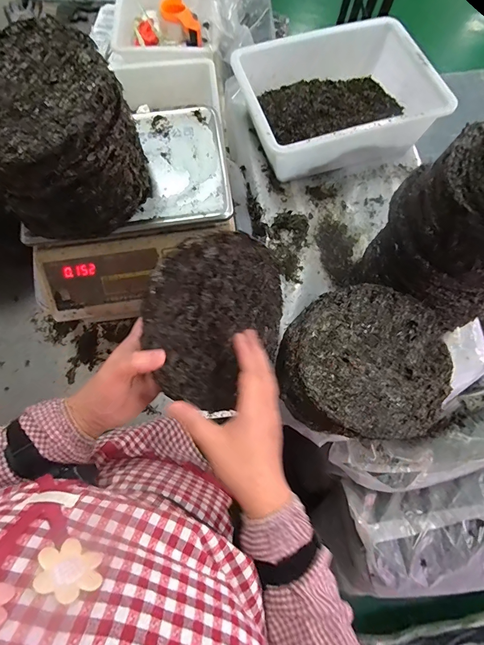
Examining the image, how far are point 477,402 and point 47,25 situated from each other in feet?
2.989

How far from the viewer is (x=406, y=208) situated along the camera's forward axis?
0.467m

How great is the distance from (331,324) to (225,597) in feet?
1.075

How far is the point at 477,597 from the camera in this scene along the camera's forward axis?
1065 millimetres

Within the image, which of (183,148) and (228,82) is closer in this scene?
(183,148)

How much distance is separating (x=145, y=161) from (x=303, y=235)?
309 mm

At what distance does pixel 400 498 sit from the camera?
56.4 cm

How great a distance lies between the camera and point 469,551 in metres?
0.524

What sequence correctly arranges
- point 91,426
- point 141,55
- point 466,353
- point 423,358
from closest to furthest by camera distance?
1. point 91,426
2. point 423,358
3. point 466,353
4. point 141,55

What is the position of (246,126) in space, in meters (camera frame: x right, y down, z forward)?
(0.010, -0.433, 0.739)

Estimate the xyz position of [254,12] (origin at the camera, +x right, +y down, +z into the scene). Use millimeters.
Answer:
(39, -983, 1060)

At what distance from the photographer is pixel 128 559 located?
0.232 metres

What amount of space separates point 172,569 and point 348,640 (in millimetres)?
182

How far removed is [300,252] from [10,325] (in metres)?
0.664

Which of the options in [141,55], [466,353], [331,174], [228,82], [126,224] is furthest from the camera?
[141,55]

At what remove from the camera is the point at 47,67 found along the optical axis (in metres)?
0.383

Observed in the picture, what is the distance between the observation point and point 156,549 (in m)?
0.257

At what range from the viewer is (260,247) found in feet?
1.295

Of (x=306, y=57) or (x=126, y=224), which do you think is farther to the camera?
(x=306, y=57)

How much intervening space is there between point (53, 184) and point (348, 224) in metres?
0.508

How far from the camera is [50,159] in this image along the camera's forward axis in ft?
1.182

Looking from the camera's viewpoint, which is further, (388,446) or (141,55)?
(141,55)

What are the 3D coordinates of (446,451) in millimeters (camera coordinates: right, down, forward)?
(385, 242, 629)
